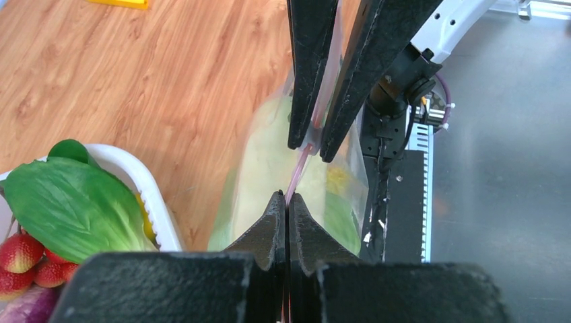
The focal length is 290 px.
The camera is separated from point <476, 156> by 0.465 m.
The distance of point <438, 49> from point <451, 249> is about 0.277 m.
The depth at point <528, 15> is 0.559 m.
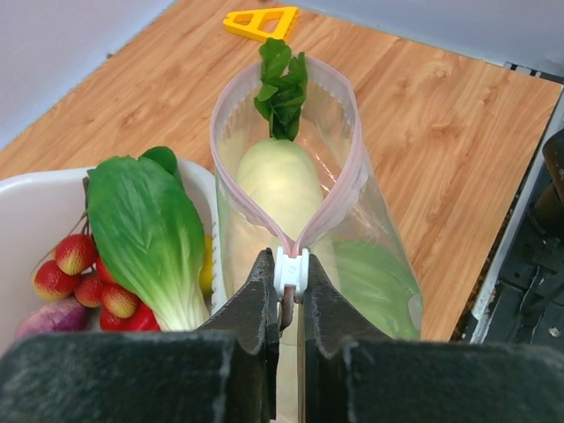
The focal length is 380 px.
The camera is separated from point <553, 371> by 0.032 m.
The distance of point <501, 33> from the zip-top bag at pixel <380, 278> is about 0.579 m.
The depth at point <18, 268> is 0.413 m.
